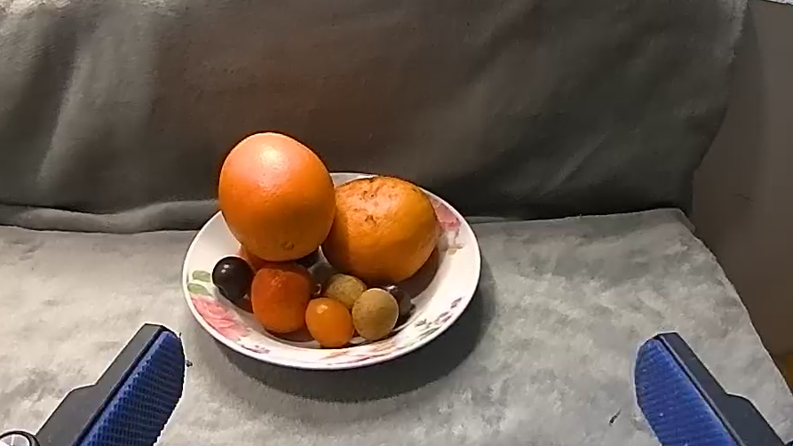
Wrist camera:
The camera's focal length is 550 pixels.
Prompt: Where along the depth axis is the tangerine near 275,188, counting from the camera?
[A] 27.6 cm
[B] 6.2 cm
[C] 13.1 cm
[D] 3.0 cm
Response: [A] 27.6 cm

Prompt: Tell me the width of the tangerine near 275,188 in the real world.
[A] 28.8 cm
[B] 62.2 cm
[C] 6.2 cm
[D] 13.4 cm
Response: [C] 6.2 cm

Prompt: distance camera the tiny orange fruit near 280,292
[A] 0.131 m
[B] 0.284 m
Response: [B] 0.284 m

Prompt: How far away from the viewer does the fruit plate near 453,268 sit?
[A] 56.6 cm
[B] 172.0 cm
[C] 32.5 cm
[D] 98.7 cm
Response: [C] 32.5 cm

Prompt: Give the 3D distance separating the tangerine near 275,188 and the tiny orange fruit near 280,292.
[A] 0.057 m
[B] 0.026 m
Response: [A] 0.057 m

